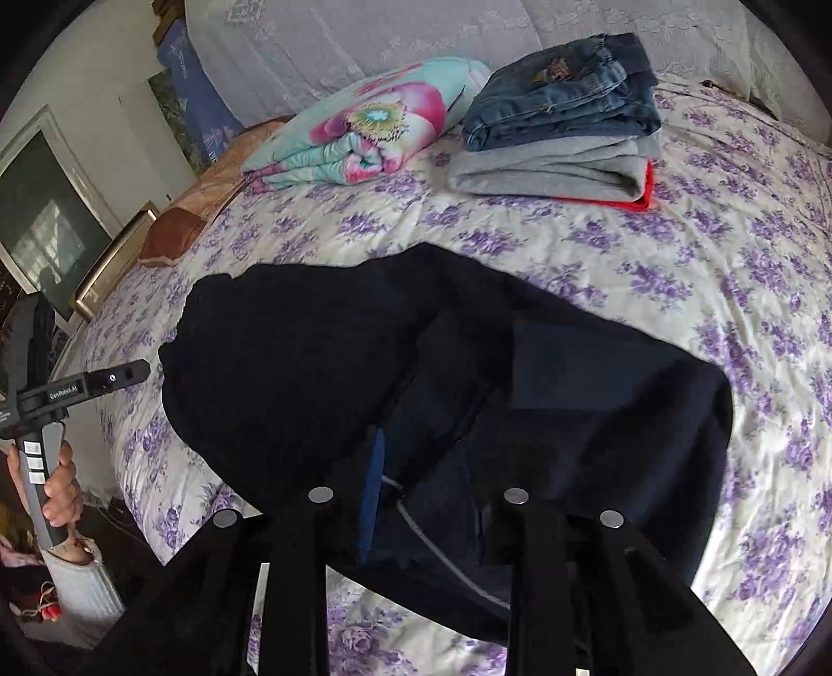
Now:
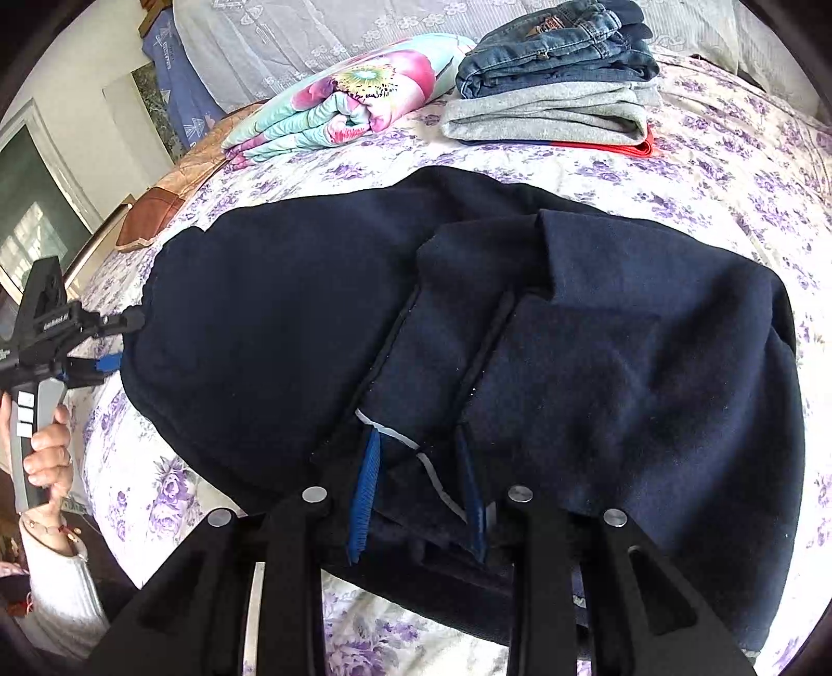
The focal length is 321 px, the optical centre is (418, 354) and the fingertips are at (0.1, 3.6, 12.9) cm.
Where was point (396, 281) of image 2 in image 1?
[398, 352]
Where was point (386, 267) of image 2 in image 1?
[390, 338]
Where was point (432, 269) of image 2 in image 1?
[428, 351]
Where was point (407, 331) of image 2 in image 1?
[405, 399]
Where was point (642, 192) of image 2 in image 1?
[627, 262]
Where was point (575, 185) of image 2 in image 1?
[565, 254]
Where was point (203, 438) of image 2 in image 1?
[246, 472]
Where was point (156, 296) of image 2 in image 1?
[191, 336]
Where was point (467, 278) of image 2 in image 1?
[456, 361]
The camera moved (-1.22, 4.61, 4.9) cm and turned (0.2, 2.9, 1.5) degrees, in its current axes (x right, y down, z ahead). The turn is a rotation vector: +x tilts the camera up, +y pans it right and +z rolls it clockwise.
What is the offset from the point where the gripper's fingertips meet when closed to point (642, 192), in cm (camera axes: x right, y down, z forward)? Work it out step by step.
Match in image 1: (627, 262)
Lens distortion: too large to triangulate
Depth ≈ 18.5 cm
Right of the camera ≈ 18.0 cm
Down from the camera ≈ -13.0 cm
Offset = (right, down, depth) − fingertips = (18.0, -13.0, 18.5) − (0.1, 3.6, 12.9) = (17.9, -16.6, 5.6) cm
If I closed now, would that point be between the fingertips? no
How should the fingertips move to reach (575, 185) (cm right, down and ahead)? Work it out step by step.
Match in image 1: (565, 254)
Lens distortion: too large to triangulate
Depth ≈ 20.8 cm
Right of the camera ≈ 12.6 cm
Down from the camera ≈ -13.5 cm
Offset = (right, down, depth) − fingertips = (12.6, -13.5, 20.8) − (0.1, 3.6, 12.9) = (12.5, -17.1, 7.9) cm
If I closed now, would that point be between the fingertips? no
